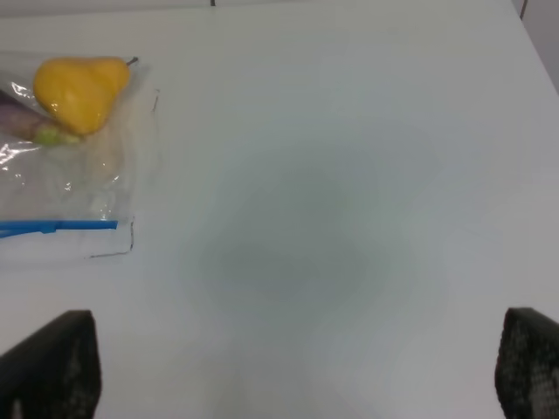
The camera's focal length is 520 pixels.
I want the one farther from the camera, the point at (517, 324) or the point at (156, 167). Return JSON.
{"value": "point at (156, 167)"}

The point at (250, 106) — depth, in m? Return JSON.
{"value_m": 0.584}

distance from the point at (399, 172) to the point at (429, 333), in m? Return JSON.
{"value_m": 0.168}

which one is more distant the point at (399, 172) or the point at (328, 26)
Return JSON.
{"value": "point at (328, 26)"}

Tell which is farther away: the point at (429, 333) or the point at (411, 33). Return JSON.
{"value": "point at (411, 33)"}

